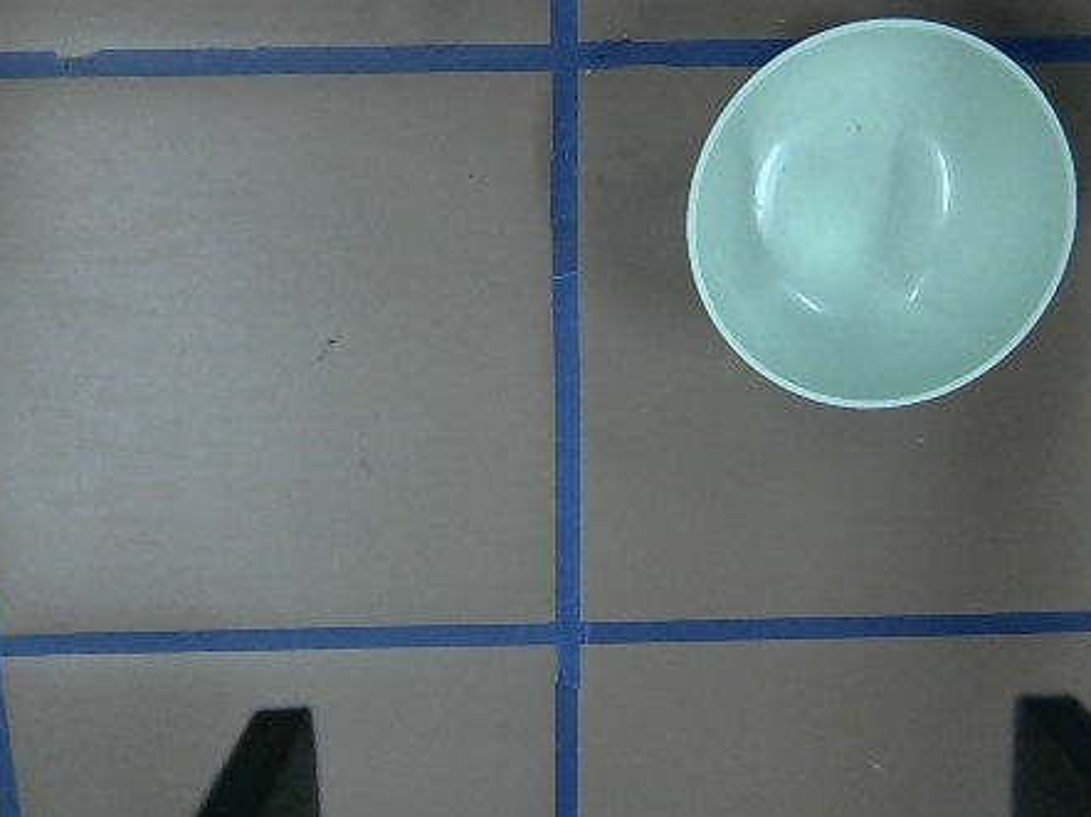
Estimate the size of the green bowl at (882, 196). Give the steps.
Actual span ~ 13.3 cm
Edge pixels: (881, 20), (881, 406)
Span in the image = 406 - 20 = 386 px
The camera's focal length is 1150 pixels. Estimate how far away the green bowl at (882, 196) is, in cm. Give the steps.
Depth = focal length * actual span / span in the image = 1150 * 13.3 / 386 = 39.6 cm
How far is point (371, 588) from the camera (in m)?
0.476
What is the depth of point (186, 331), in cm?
45.0
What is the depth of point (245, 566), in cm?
47.3
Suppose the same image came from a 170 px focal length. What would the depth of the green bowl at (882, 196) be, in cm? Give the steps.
Depth = focal length * actual span / span in the image = 170 * 13.3 / 386 = 5.9 cm
